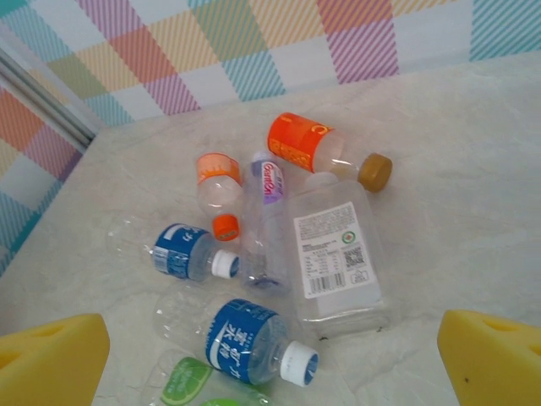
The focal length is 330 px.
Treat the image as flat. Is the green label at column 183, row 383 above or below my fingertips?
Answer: In the image, the green label at column 183, row 383 is below the fingertips.
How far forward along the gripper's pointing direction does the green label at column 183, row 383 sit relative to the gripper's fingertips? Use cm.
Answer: Still 11.3cm.
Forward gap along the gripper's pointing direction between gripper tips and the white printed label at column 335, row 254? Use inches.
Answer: Roughly 7.0in ahead of the tips.
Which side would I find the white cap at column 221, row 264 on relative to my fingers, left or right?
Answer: left
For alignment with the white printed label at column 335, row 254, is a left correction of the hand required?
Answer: No
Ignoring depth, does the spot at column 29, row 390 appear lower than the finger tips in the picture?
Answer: Yes.
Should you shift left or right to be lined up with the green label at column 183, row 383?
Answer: left
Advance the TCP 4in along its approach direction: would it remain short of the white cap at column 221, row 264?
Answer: Yes
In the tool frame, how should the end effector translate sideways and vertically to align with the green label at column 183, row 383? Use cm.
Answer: Move 7.2cm to the left and 18.4cm down.
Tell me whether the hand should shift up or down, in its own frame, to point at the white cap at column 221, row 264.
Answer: Shift down.
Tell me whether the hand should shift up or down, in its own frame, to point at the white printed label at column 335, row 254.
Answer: The gripper should go down.
